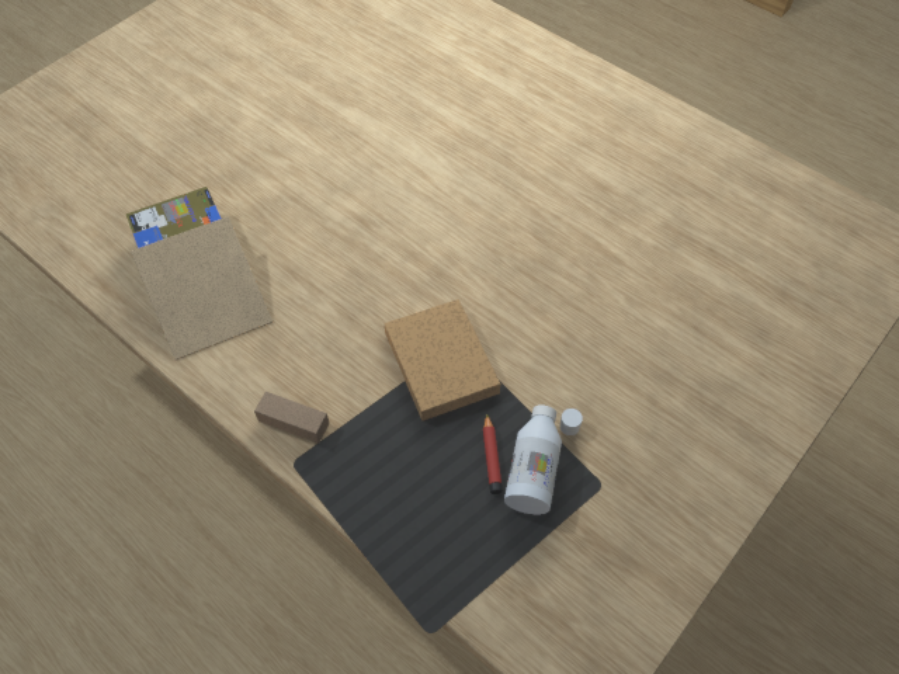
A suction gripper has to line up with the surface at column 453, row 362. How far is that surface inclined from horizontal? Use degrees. 0 deg
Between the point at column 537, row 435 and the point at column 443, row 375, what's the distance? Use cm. 15.4 cm
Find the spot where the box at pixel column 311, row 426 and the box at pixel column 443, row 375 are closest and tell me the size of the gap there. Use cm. 11.2 cm
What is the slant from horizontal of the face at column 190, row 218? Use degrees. 0 deg
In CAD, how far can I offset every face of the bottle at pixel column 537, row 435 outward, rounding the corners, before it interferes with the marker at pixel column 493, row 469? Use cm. 0.9 cm
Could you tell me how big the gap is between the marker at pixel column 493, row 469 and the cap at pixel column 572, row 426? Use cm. 8.4 cm
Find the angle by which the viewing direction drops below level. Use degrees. 58 deg
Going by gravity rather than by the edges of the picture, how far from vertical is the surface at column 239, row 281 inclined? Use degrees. 65 deg
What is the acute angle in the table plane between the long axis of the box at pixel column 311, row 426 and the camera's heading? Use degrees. 68 deg
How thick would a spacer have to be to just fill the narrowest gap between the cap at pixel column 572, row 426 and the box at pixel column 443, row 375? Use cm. 8.7 cm
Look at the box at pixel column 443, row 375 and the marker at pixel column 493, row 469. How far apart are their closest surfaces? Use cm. 2.5 cm
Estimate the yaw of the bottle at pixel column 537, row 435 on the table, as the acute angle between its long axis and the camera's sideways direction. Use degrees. 77 deg
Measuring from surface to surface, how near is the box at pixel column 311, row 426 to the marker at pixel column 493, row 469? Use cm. 19.6 cm
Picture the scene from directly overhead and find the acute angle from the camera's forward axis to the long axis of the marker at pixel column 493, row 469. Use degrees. 5 deg
